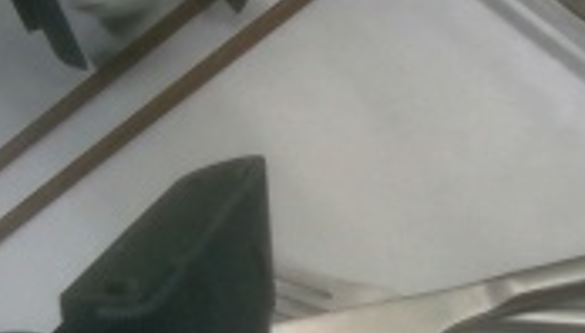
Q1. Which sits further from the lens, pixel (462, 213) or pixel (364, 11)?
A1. pixel (364, 11)

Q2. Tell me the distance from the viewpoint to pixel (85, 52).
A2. approx. 31.9 cm

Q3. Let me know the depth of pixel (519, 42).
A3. approx. 28.2 cm

